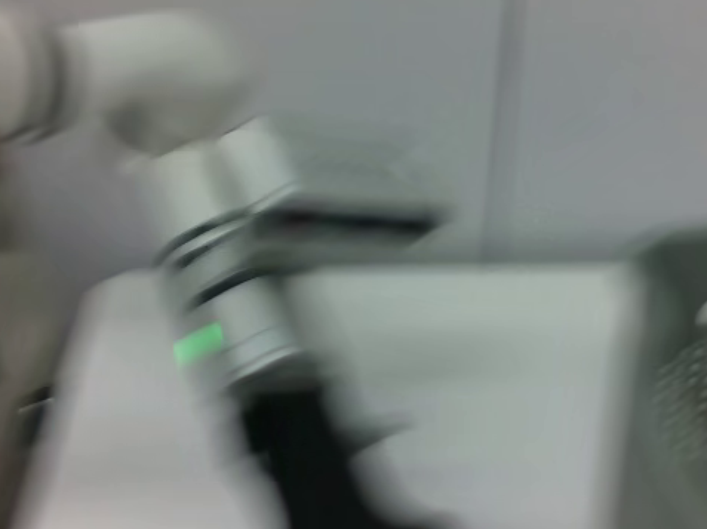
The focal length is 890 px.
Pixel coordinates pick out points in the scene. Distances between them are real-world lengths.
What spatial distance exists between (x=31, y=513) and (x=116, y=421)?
83 mm

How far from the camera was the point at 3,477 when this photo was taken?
1.50m

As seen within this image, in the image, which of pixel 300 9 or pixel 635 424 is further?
pixel 300 9

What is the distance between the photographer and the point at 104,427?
598mm

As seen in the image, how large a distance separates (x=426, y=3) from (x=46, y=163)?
0.32 meters

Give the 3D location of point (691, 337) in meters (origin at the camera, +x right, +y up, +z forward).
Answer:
(0.179, -0.039, 0.475)

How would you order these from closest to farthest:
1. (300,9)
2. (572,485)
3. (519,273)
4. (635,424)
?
(635,424)
(572,485)
(300,9)
(519,273)

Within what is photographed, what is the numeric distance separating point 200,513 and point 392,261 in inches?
11.82

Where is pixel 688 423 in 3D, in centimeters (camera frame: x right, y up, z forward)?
(19.2, -9.1, 51.4)

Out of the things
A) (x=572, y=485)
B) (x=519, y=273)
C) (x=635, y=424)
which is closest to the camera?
(x=635, y=424)

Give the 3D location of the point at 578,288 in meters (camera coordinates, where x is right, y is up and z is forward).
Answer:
(0.182, -0.019, 0.724)

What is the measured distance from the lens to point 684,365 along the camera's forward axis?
487 millimetres

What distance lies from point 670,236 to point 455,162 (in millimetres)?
306

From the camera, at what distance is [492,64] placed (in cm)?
67.0

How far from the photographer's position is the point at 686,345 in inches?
18.82

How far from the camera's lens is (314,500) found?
0.36 meters

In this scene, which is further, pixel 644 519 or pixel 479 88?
pixel 479 88

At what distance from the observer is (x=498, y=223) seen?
0.76 meters

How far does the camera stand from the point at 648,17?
65.0 cm

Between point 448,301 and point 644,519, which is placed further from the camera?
point 448,301

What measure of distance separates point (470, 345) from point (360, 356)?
0.08 meters

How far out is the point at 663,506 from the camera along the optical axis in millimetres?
361

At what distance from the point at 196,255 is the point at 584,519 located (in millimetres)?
286
